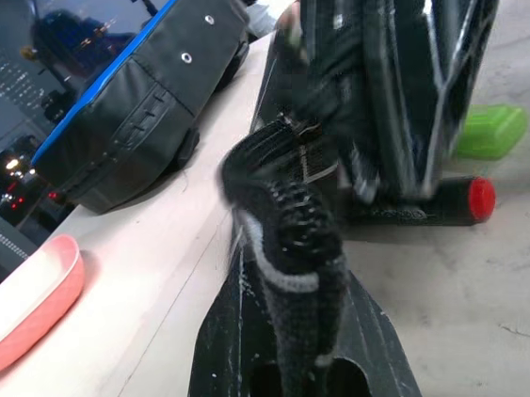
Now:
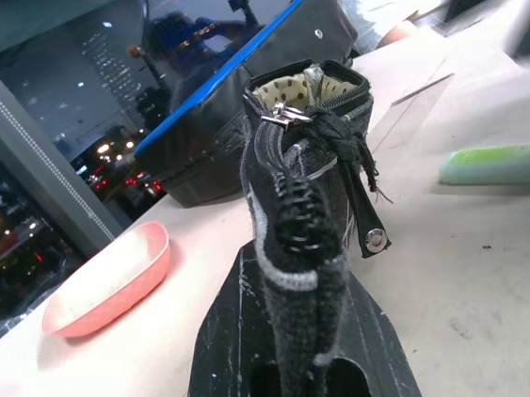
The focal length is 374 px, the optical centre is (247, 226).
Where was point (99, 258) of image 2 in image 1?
[7, 283]
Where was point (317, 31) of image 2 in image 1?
[208, 17]
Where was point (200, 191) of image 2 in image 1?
[111, 195]
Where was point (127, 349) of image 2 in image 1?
[46, 377]
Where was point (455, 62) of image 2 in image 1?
hidden
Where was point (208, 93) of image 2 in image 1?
[98, 91]
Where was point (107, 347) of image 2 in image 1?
[26, 379]
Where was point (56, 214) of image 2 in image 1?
out of view
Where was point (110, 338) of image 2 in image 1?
[28, 368]
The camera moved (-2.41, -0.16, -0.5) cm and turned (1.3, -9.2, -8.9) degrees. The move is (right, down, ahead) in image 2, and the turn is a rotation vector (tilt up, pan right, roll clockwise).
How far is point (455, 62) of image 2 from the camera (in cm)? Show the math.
Same point in image 1: hidden, so can't triangulate
Estimated depth ≈ 42.1 cm
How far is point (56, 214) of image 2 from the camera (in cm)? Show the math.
Same point in image 1: out of view, so can't triangulate
Estimated depth ≈ 80.4 cm
